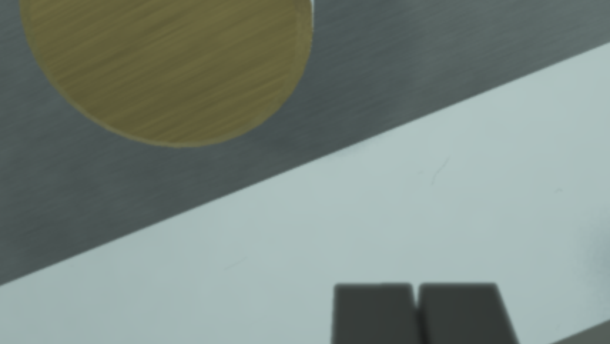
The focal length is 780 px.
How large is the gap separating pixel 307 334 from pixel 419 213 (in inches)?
3.73

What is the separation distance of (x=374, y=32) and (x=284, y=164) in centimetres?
7.4

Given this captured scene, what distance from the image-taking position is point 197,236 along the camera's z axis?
1.227ft

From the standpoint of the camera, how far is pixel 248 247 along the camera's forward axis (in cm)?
37.8

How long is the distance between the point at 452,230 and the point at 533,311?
7.0 centimetres

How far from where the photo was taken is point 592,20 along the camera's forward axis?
31.1 cm

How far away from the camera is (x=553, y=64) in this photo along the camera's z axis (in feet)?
1.06

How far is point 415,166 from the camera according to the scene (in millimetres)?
351

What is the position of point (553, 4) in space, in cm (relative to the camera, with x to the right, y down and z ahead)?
(9.8, -6.6, 30.7)

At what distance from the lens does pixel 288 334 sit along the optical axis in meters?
0.41

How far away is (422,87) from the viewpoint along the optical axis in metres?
0.33

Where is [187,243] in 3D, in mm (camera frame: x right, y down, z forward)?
(-56, 34, 377)

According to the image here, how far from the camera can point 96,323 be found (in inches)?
15.99
